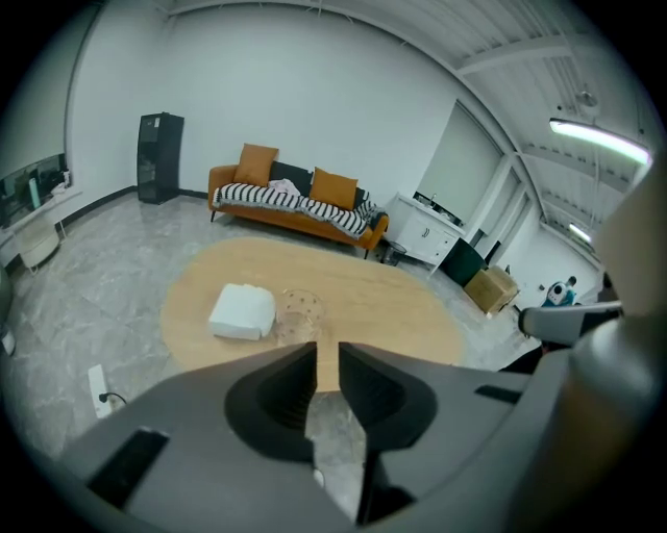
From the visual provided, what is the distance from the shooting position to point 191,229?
1.130m

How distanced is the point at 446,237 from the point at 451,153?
133.4cm

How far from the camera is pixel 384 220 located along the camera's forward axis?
1442 millimetres

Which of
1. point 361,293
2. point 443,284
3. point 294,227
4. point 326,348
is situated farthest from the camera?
point 443,284

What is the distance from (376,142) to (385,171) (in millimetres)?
369

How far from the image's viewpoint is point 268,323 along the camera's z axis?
0.273 metres

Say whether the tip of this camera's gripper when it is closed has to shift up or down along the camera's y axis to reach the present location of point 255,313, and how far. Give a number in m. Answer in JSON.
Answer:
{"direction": "down", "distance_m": 0.032}

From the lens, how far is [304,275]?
48.5 centimetres

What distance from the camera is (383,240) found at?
213.5 cm

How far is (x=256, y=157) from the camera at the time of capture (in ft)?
4.401

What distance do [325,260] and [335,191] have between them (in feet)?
4.278

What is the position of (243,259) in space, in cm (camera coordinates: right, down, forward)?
(-26.8, -2.3, 44.2)

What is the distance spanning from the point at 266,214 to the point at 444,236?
2173 mm

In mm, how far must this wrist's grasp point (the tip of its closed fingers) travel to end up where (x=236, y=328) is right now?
224

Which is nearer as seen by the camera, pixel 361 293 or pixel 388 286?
pixel 361 293

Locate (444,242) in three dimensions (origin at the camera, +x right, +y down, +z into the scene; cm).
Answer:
(156.4, -35.3, 190.6)

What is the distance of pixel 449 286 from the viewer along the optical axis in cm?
211.6

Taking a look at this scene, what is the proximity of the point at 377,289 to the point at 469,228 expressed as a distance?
3.251 meters

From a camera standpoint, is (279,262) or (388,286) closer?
(279,262)

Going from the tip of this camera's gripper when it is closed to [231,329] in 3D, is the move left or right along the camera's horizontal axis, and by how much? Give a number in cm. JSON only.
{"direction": "left", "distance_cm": 18.4}

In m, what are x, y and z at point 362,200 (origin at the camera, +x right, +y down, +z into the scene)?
(0.377, -0.834, 1.852)

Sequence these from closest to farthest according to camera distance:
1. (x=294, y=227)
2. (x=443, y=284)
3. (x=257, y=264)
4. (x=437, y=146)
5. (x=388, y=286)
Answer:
(x=257, y=264), (x=388, y=286), (x=294, y=227), (x=437, y=146), (x=443, y=284)

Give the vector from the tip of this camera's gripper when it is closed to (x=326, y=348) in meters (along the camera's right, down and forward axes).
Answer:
(-0.019, 0.121, 0.207)

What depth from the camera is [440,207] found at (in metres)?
2.281

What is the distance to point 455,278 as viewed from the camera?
2.358 meters

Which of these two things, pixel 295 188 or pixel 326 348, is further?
pixel 295 188

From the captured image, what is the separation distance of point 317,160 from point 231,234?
1.229m
